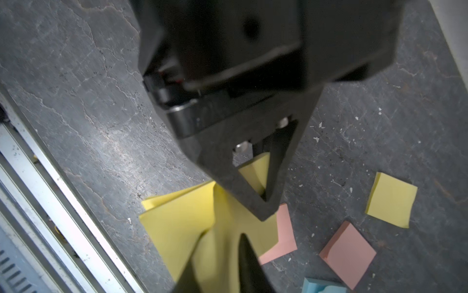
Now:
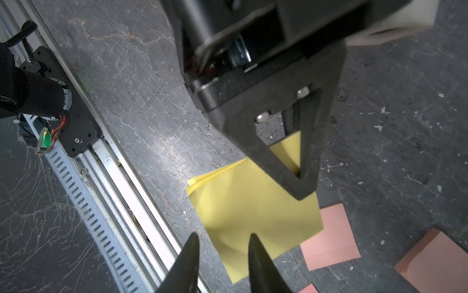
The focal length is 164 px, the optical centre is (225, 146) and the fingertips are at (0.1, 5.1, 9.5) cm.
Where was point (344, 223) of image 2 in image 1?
[287, 221]
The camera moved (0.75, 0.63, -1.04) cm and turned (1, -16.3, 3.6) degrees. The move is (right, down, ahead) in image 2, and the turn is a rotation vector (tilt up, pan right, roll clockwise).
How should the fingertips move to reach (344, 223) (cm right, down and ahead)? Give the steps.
In image 1: (287, 221)
Lens distortion: small, but non-square pixels can throw off triangulation
Estimated depth ≈ 24.5 cm
Right of the camera ≈ 17.9 cm
Down from the camera ≈ 10.7 cm
From the fingertips = (right, down, depth) - fingertips = (17.9, 10.7, 24.5) - (0.1, 5.1, 9.5) = (17.8, 5.6, 15.0) cm
Between the fingers? no
